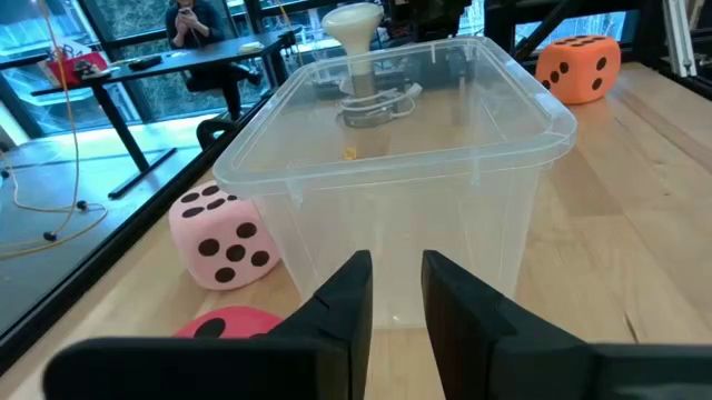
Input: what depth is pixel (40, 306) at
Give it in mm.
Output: Somewhere near 340 millimetres.
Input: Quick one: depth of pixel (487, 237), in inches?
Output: Pixel (487, 237) sits about 7.8 inches away.
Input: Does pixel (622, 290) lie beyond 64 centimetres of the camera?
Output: no
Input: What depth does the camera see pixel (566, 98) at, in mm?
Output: Somewhere near 519 millimetres.
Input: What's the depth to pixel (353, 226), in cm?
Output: Pixel (353, 226) sits about 19.9 centimetres away.
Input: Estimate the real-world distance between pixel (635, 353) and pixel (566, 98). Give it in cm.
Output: Roughly 58.2 centimetres in a straight line.
